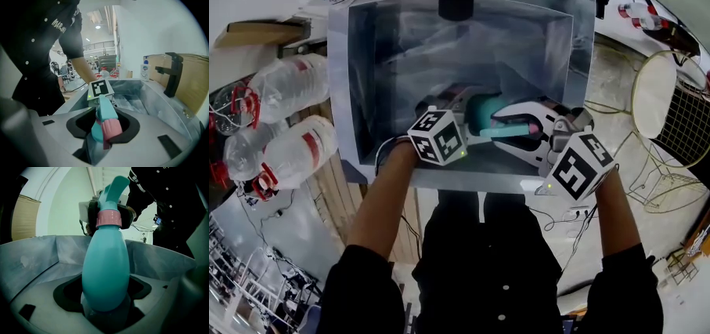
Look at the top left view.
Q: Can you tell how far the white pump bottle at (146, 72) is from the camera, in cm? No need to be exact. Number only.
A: 27
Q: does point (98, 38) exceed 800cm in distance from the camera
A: No
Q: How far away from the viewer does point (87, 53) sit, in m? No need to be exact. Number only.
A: 4.16
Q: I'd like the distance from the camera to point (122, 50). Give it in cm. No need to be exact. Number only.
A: 151
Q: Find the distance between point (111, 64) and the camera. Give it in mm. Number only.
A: 1238
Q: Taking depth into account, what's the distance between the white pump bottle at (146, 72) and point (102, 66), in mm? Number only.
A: 1155
